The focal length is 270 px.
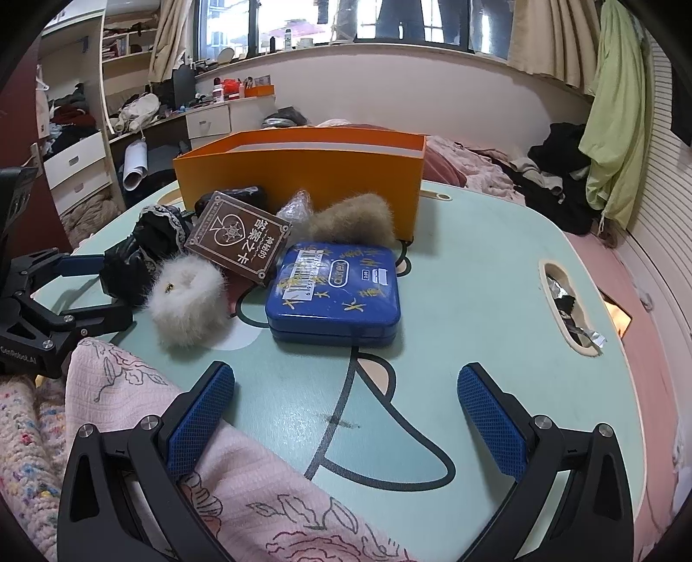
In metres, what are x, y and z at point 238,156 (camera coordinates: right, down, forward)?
(-0.095, -0.121, 0.192)

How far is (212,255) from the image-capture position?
0.141 m

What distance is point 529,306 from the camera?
17.1 cm

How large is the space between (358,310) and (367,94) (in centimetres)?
140.0

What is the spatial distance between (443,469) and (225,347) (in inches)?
4.97

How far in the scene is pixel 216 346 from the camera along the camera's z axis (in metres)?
0.132

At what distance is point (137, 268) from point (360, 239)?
0.512ft

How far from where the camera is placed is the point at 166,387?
91 millimetres

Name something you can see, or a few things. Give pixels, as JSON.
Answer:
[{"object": "wide window", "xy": [346, 26]}]

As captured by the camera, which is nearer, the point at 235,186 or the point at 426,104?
the point at 235,186

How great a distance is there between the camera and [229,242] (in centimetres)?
14.7

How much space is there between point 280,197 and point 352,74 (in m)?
1.314

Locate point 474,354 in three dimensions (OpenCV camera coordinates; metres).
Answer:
(0.073, 0.034, 0.141)

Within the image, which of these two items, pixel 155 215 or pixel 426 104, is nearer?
pixel 155 215

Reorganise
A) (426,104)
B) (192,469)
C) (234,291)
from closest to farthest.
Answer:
(192,469), (234,291), (426,104)

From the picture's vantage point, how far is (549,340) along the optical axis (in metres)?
0.146

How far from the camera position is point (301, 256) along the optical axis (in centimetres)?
16.3

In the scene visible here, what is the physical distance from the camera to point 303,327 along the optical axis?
133 millimetres
